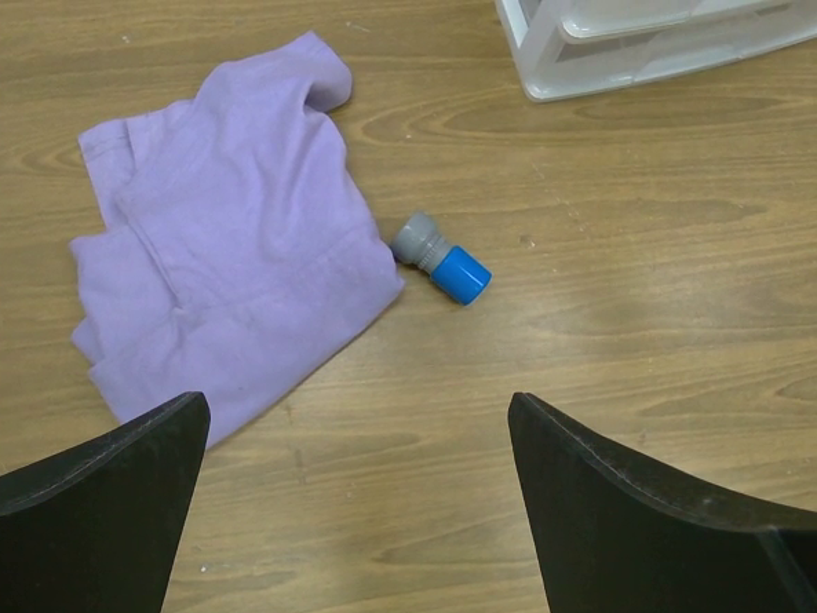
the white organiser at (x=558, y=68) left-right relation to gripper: Right.
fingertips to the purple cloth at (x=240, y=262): 203 millimetres.
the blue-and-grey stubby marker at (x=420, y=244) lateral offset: Right: 32 millimetres.
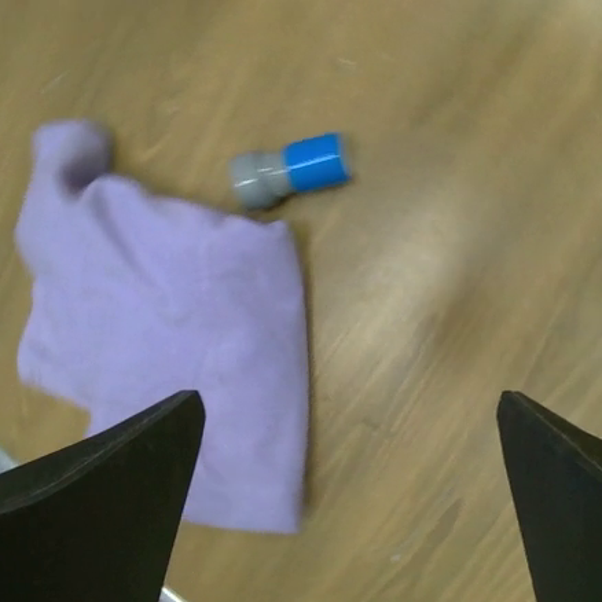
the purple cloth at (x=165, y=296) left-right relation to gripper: Left.
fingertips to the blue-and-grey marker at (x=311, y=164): 184 millimetres.
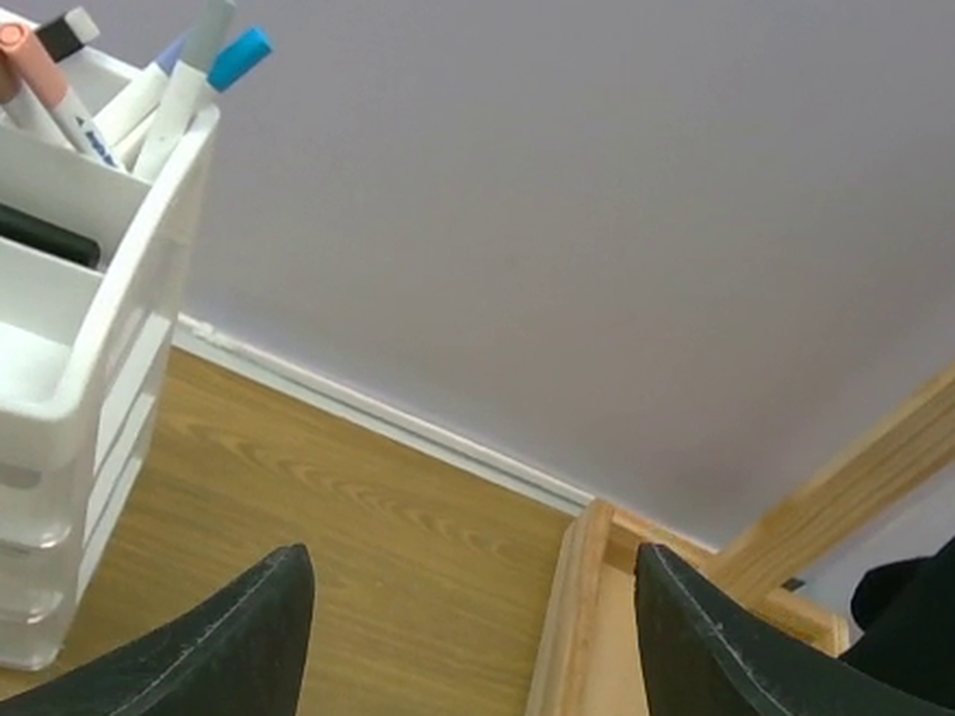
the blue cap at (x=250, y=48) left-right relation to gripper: Left.
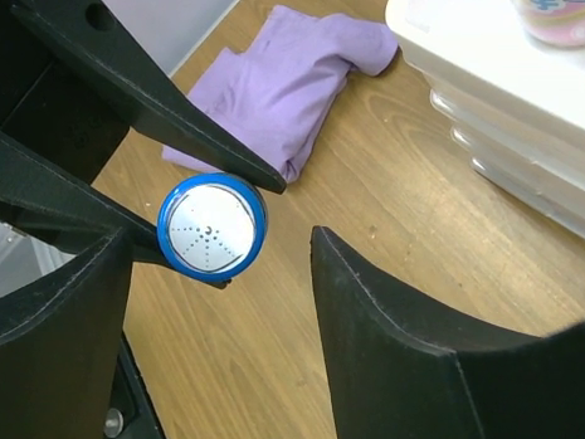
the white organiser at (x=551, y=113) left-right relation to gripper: Right.
